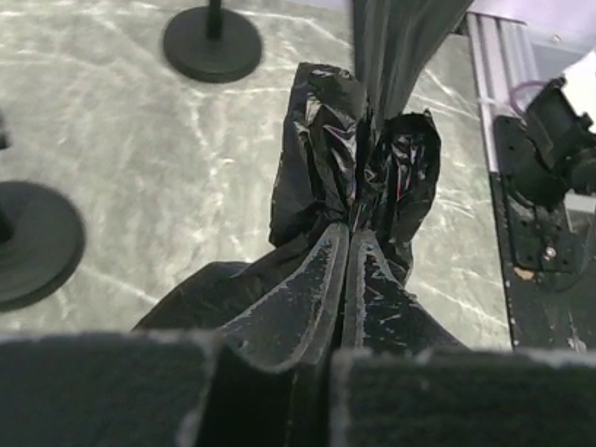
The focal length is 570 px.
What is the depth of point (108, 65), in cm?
59.8
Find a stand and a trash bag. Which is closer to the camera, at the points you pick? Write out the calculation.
Stand: pixel (211, 41), depth ≈ 63.3 cm
Trash bag: pixel (351, 170), depth ≈ 15.8 cm
Compare the depths: 15.8 < 63.3
Closer: trash bag
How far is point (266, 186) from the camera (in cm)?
56.1
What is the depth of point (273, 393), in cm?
4.4
